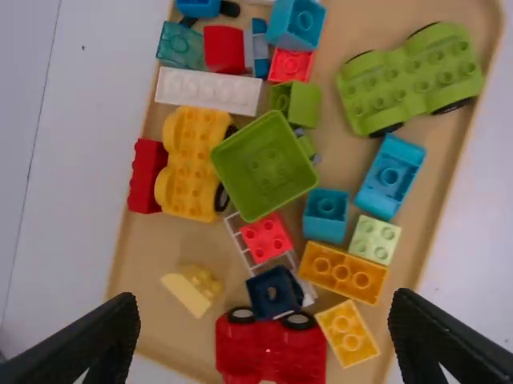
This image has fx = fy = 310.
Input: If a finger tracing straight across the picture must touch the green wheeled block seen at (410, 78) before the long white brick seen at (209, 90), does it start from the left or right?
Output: right
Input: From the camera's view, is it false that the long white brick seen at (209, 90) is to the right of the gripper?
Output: yes
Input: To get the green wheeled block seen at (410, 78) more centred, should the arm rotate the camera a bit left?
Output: no
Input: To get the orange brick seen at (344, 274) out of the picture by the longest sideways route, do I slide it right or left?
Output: left
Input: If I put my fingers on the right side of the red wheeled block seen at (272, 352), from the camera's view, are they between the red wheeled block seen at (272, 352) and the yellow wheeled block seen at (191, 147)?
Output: no
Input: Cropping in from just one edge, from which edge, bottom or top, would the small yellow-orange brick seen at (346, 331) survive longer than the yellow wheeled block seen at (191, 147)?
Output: top
